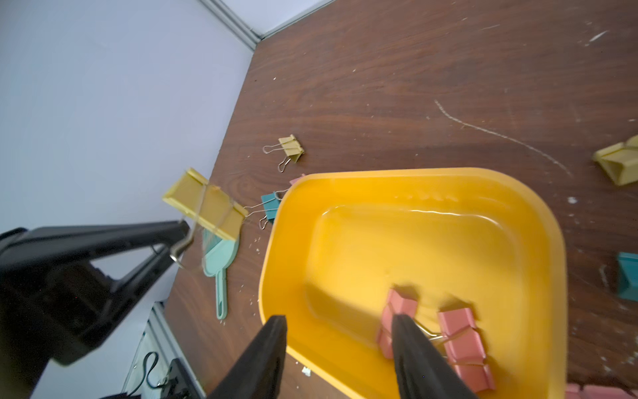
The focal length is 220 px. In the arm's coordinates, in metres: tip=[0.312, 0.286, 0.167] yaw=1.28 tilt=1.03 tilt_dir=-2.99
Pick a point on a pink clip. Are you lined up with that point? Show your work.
Pink clip: pixel (397, 307)
Spot straight below the gripper: (422, 319)
Error right in the image ~ -0.018 m
Error up in the image ~ 0.009 m
Image right, in the arm's axes = (cos(yaw), sin(yaw)) = (cos(1.28), sin(1.28)) = (0.287, 0.958)
Image up, in the arm's axes = (-sin(yaw), cos(yaw)) = (-0.958, 0.287)
Move = error right * image right + error up * image up = -0.018 * (0.287, 0.958) + 0.009 * (-0.958, 0.287) = (-0.014, -0.015) m
Goal = tip + move = (0.312, 0.286) + (-0.014, -0.015) = (0.298, 0.271) m
Distance to move = sqrt((-0.014)**2 + (-0.015)**2) = 0.021 m
Lined up (within 0.02 m)? 0.021 >= 0.02, so no
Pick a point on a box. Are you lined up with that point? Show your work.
Box: pixel (414, 241)
Spot straight below the gripper: (422, 319)
Error right in the image ~ 0.003 m
Error up in the image ~ 0.067 m
Image right, in the arm's axes = (cos(yaw), sin(yaw)) = (cos(1.28), sin(1.28)) = (0.287, 0.958)
Image up, in the arm's axes = (-sin(yaw), cos(yaw)) = (-0.958, 0.287)
Move = error right * image right + error up * image up = 0.003 * (0.287, 0.958) + 0.067 * (-0.958, 0.287) = (-0.063, 0.022) m
Goal = tip + move = (0.312, 0.286) + (-0.063, 0.022) = (0.249, 0.308) m
Distance to move = sqrt((-0.063)**2 + 0.022**2) = 0.067 m
Lined up (within 0.02 m)? 0.067 >= 0.02, so no
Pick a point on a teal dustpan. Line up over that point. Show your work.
Teal dustpan: pixel (220, 255)
Spot straight below the gripper: (422, 319)
Error right in the image ~ -0.369 m
Error up in the image ~ 0.094 m
Image right, in the arm's axes = (cos(yaw), sin(yaw)) = (cos(1.28), sin(1.28)) = (0.287, 0.958)
Image up, in the arm's axes = (-sin(yaw), cos(yaw)) = (-0.958, 0.287)
Move = error right * image right + error up * image up = -0.369 * (0.287, 0.958) + 0.094 * (-0.958, 0.287) = (-0.196, -0.327) m
Goal = tip + move = (0.312, 0.286) + (-0.196, -0.327) = (0.116, -0.041) m
Distance to move = sqrt((-0.196)**2 + (-0.327)**2) = 0.381 m
Lined up before the move (within 0.02 m)? 0.381 >= 0.02, so no
